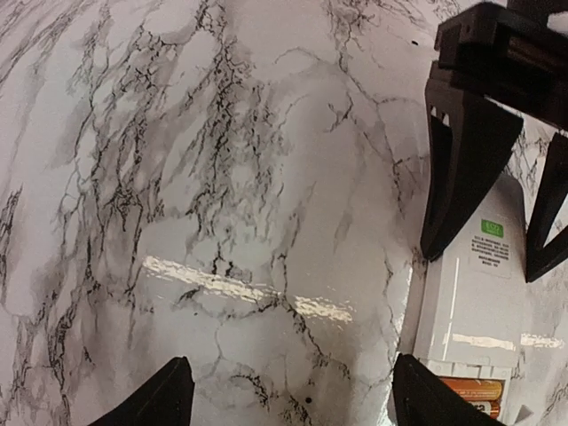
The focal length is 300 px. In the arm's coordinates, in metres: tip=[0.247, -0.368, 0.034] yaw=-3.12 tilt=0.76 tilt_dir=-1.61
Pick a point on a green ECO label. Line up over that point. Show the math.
Green ECO label: at (492, 228)
Where the gripper would land: (289, 365)
Error right in the image ≈ 0.098 m
Error up in the image ≈ 0.054 m
Image right, in the arm's axes = (cos(yaw), sin(yaw)) = (cos(-3.12), sin(-3.12)) = (-1.000, -0.022)
Image up, in the arm's axes = (-sin(yaw), cos(yaw)) = (0.022, -1.000)
Move = error right × image right + error up × image up = 0.098 × (-1.000, -0.022) + 0.054 × (0.022, -1.000) = (-0.097, -0.056) m
Target = tip + move = (0.247, -0.368) + (-0.097, -0.056) = (0.150, -0.424) m
Distance to move = √((-0.097)² + (-0.056)²) = 0.112 m
Lined up to begin with (within 0.02 m)? 0.112 ≥ 0.02, so no
